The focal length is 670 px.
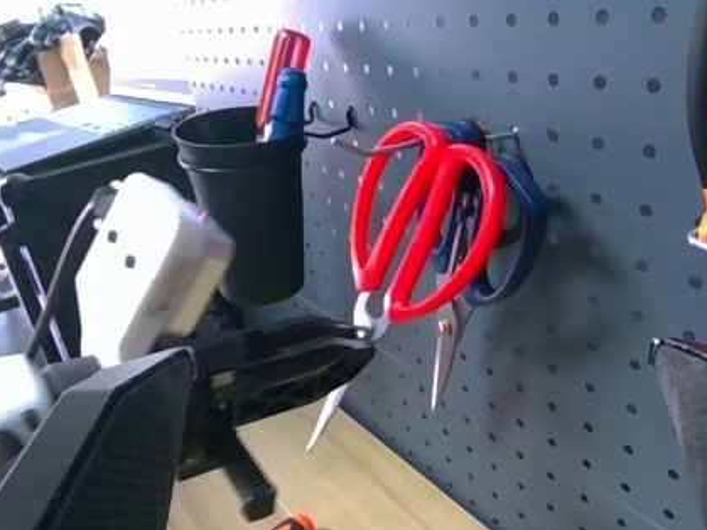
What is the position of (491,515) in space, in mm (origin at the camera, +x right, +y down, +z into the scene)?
(97, 174, 445)

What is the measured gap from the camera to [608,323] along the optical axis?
31.0 centimetres

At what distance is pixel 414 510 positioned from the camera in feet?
1.556

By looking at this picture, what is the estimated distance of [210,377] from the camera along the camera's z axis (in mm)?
256

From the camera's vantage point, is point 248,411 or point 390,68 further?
point 390,68

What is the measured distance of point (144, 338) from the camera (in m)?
0.226

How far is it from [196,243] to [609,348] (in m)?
0.206

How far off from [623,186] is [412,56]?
14.9 cm

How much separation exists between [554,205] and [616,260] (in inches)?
1.52

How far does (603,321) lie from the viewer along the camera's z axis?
12.33 inches

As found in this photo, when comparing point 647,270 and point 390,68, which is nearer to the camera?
point 647,270

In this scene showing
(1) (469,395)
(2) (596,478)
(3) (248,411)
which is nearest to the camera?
(3) (248,411)

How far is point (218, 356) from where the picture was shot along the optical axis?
25.9 cm

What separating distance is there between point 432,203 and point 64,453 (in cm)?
23.3

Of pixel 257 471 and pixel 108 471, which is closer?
pixel 108 471

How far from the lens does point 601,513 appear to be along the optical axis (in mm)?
350

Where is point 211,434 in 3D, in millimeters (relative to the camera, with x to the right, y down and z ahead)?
(-58, 70, 270)

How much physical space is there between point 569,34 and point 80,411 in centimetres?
26.2

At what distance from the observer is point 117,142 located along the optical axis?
862mm

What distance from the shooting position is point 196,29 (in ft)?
2.053

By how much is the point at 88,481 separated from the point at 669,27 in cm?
24.9

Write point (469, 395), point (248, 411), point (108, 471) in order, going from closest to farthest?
point (108, 471), point (248, 411), point (469, 395)

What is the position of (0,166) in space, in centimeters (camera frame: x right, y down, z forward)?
(-42.2, -11.8, 80.1)
